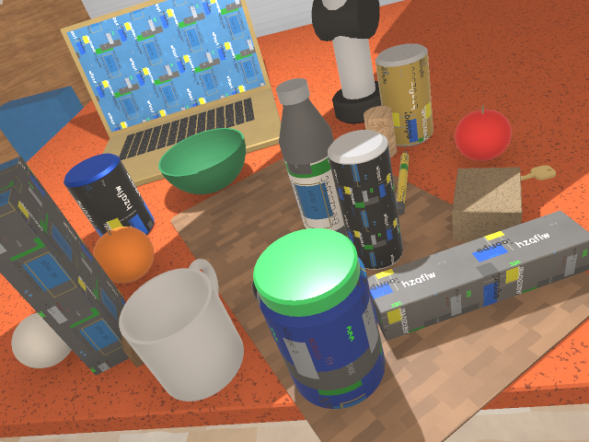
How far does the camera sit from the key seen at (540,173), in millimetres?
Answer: Roughly 494 millimetres.
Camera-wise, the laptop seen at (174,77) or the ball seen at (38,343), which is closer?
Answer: The ball.
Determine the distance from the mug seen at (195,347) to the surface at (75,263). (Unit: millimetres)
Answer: Roughly 146 millimetres.
